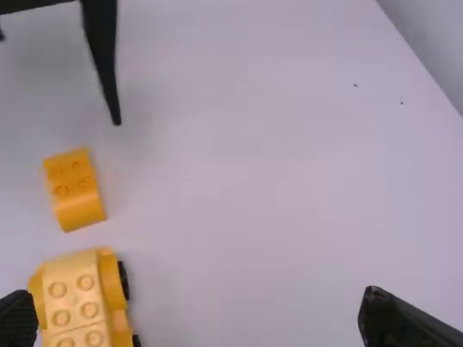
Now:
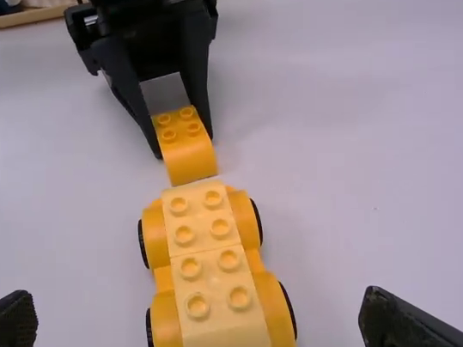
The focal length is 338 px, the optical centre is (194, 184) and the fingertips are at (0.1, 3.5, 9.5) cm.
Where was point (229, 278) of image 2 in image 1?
out of view
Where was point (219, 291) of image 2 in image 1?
out of view
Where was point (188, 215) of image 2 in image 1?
[64, 296]
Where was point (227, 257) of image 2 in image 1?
[92, 334]
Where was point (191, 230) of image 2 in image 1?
[66, 312]
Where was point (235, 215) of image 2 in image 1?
[103, 288]
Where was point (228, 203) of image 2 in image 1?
[98, 281]
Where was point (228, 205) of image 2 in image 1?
[97, 284]
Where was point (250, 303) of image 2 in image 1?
out of view
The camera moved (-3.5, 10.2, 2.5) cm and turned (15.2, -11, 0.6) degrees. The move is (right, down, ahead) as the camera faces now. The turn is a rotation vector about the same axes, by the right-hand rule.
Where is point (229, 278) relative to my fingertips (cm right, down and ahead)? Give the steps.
In image 1: out of view, so can't triangulate
Depth by eye ≈ 13.6 cm
Right of the camera = (x - centre x) × depth / focal length = (229 - 194) × 13.6 / 338 = 1.4 cm
Down from the camera = (y - centre y) × depth / focal length = (278 - 184) × 13.6 / 338 = 3.8 cm
From the fingertips = (right, down, depth) - fingertips = (1.4, 3.8, 13.6) - (0.1, 3.5, 9.5) = (1.3, 0.3, 4.1) cm
Between the fingers? no
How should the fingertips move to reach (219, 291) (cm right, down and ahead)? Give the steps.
In image 1: out of view, so can't triangulate
Depth by eye ≈ 13.3 cm
Right of the camera = (x - centre x) × depth / focal length = (219 - 194) × 13.3 / 338 = 1.0 cm
Down from the camera = (y - centre y) × depth / focal length = (291 - 184) × 13.3 / 338 = 4.2 cm
From the fingertips = (right, down, depth) - fingertips = (1.0, 4.2, 13.3) - (0.1, 3.5, 9.5) = (0.9, 0.7, 3.8) cm
Between the fingers? no
